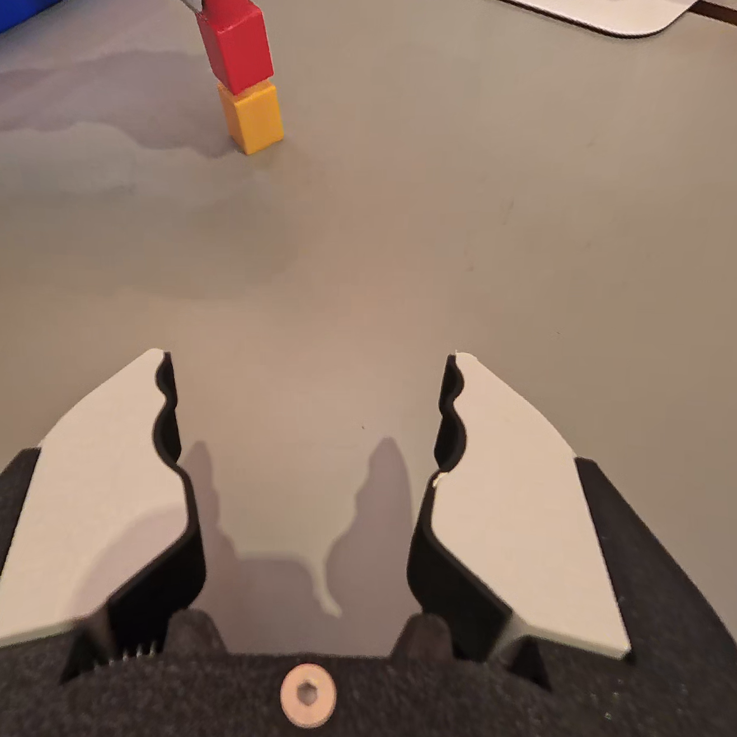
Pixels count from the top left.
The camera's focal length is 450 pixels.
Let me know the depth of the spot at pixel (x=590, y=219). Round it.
29 cm
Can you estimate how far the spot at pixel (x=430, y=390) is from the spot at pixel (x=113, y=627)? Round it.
19 cm
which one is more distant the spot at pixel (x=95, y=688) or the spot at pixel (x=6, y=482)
the spot at pixel (x=6, y=482)
